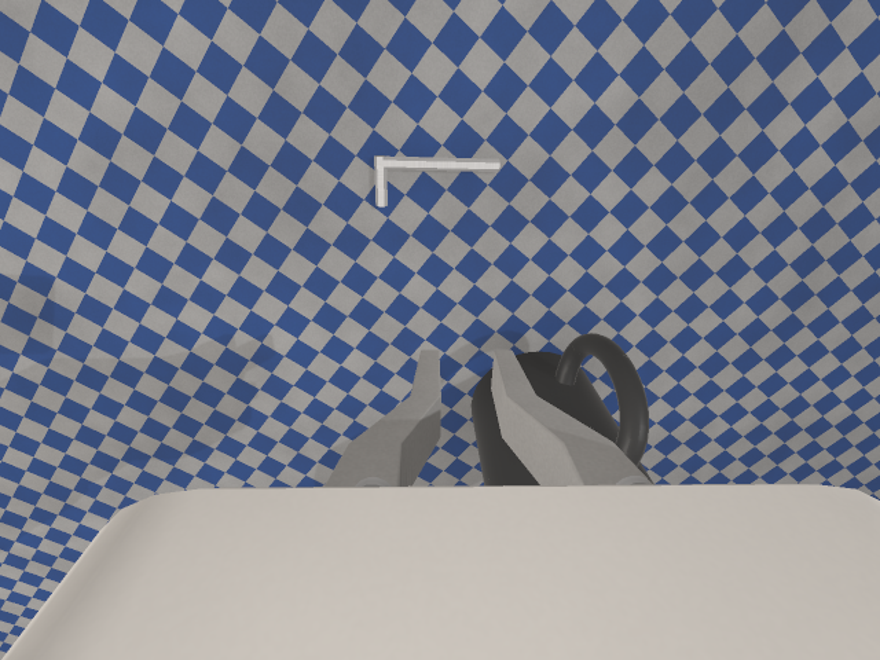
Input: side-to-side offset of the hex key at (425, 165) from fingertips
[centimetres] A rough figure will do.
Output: Left by 1 centimetre.
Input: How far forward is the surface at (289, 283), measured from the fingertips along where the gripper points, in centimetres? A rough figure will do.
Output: 11 centimetres.
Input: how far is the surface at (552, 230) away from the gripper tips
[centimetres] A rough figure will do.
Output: 13 centimetres.
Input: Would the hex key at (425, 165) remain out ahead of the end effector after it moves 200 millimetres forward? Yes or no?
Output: No.
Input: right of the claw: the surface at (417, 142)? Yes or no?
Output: No.
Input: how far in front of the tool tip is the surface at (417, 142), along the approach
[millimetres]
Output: 113 millimetres.
